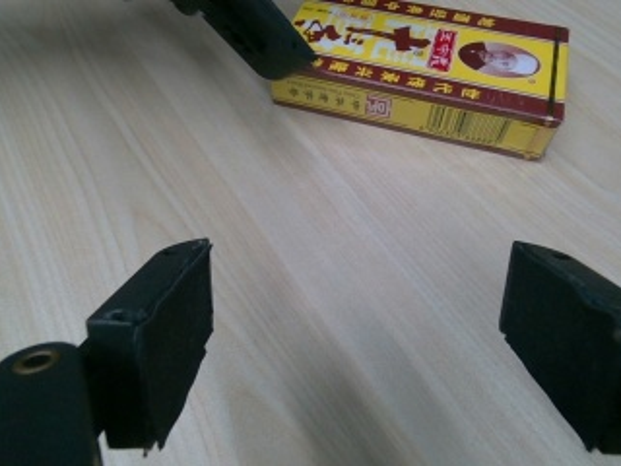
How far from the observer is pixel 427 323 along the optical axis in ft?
0.470

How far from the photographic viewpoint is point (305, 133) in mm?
189

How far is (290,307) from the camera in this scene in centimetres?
14.9

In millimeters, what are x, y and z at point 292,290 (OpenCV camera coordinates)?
(-7, 21, 152)

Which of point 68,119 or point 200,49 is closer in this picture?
point 68,119

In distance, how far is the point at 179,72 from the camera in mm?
213

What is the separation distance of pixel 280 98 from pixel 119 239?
0.093m

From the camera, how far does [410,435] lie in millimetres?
126

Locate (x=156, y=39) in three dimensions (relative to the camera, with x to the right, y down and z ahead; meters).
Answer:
(-0.083, -0.105, 0.228)

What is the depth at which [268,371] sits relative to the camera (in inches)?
5.44

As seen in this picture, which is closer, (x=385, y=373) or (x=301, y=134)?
(x=385, y=373)

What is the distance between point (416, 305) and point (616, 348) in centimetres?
8.3

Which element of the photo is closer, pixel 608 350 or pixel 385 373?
pixel 608 350

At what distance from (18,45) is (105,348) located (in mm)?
240

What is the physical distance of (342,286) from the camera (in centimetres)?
15.2

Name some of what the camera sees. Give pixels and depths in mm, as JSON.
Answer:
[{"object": "box", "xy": [433, 66], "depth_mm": 173}]

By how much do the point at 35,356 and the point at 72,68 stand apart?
0.666ft

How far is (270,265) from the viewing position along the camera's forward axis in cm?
15.7
